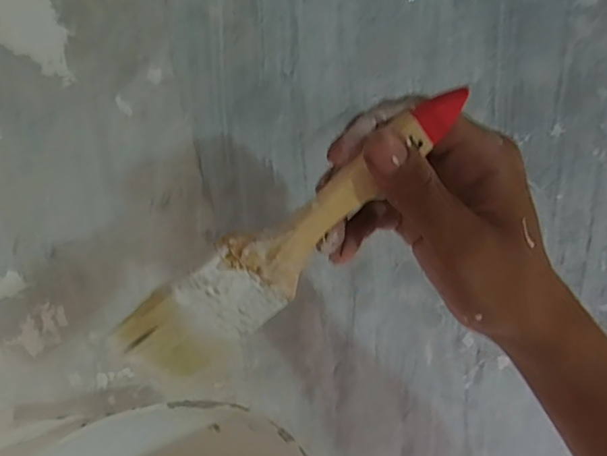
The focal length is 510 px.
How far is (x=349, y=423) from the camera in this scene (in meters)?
0.442

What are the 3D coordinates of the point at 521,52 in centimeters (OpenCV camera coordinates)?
(15.9, -12.9, 37.3)

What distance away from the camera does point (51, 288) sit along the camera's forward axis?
33.1 cm

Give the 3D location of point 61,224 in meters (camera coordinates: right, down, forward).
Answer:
(-0.151, -0.002, 0.317)

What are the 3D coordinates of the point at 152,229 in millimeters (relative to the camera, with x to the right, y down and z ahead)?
(-101, 1, 338)

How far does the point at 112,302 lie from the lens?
34.8 centimetres

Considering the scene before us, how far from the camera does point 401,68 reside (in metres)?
0.354

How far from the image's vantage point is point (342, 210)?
0.720ft

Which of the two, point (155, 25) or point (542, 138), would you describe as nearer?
point (155, 25)

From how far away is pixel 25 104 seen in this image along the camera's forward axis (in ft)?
0.959

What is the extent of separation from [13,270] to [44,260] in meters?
0.019

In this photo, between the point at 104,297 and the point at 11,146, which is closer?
the point at 11,146

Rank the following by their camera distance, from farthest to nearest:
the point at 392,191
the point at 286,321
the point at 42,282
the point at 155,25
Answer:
the point at 286,321 → the point at 42,282 → the point at 155,25 → the point at 392,191

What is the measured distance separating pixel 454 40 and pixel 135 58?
21.6 centimetres

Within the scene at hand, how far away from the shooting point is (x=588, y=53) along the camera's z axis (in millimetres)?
390

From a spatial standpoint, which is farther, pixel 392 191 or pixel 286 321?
pixel 286 321

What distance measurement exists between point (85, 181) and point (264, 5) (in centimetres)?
15.4

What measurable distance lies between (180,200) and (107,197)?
0.045 metres

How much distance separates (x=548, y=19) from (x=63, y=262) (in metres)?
0.379

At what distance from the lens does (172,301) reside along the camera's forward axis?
22.0cm

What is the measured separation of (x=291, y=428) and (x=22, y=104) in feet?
1.015

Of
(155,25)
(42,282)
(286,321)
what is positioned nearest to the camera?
(155,25)

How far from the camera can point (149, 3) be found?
0.959ft
